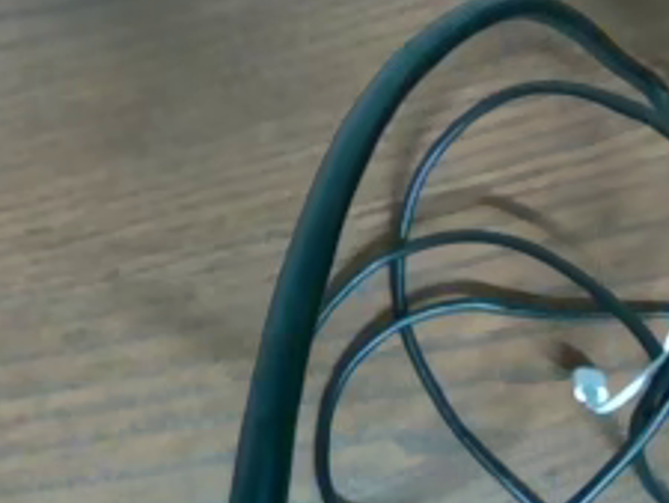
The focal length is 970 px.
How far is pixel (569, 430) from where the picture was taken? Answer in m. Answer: 0.352
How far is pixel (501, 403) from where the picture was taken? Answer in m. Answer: 0.351
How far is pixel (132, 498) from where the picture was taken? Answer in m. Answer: 0.331
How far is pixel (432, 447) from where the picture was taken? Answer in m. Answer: 0.345
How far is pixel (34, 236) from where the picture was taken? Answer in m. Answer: 0.343
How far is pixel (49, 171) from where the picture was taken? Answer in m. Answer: 0.347
